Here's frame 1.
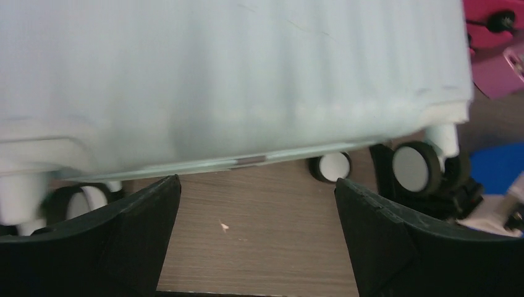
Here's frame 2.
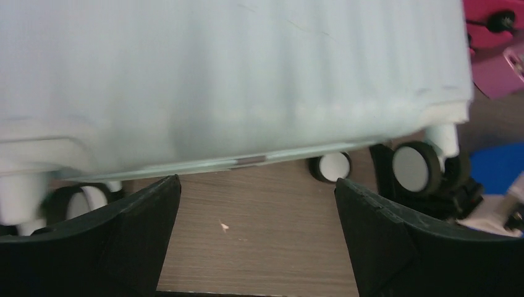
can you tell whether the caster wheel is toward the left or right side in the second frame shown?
right
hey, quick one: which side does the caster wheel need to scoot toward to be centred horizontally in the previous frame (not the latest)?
left
